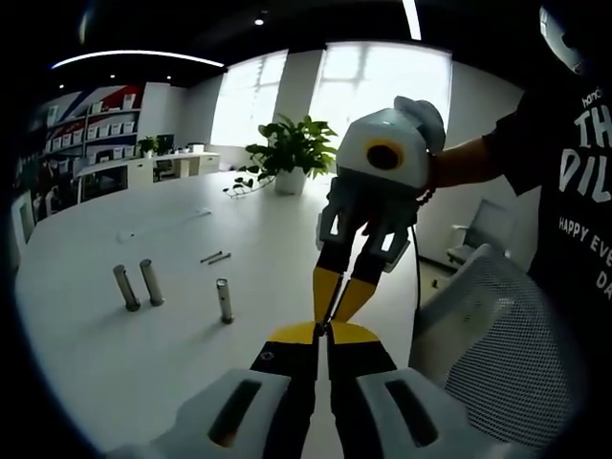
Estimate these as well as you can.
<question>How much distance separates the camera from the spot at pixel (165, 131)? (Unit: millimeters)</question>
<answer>~3416 mm</answer>
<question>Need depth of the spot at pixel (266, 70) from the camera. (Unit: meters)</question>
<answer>~2.615 m</answer>
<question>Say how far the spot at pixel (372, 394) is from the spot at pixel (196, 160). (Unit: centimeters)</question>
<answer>~346.5 cm</answer>
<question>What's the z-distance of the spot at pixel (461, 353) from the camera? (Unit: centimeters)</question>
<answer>~19.0 cm</answer>
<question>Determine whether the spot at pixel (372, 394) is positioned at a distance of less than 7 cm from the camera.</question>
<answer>yep</answer>
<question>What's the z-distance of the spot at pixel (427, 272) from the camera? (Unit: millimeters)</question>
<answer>~1981 mm</answer>
